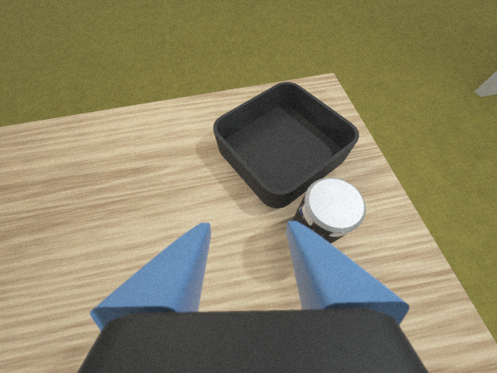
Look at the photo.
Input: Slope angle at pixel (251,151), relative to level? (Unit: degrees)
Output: 0°
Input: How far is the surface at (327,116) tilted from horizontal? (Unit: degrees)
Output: 90°
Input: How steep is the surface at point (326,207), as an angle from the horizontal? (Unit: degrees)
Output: 0°
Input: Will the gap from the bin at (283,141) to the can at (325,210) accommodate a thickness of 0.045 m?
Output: No
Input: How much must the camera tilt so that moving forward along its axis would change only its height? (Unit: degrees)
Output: 27°
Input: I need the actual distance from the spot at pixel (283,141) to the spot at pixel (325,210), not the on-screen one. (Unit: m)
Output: 0.228 m
